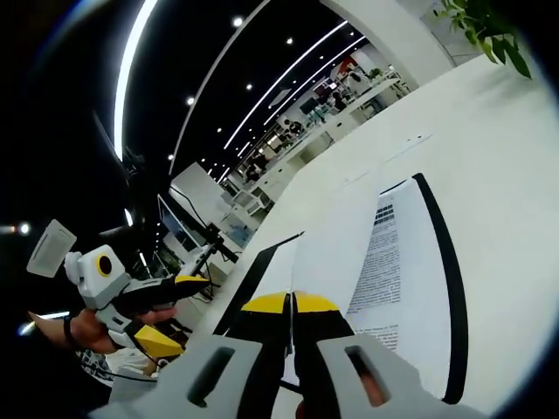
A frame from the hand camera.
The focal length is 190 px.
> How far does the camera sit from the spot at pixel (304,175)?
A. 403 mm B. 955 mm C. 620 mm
B.
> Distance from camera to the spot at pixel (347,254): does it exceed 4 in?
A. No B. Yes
B.
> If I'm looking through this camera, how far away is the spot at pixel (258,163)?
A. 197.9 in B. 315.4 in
A.
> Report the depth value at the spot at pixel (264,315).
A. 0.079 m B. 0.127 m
A.
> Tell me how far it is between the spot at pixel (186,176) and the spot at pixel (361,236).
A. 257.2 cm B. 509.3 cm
B.
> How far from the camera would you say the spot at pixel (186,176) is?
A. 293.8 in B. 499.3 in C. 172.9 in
C.
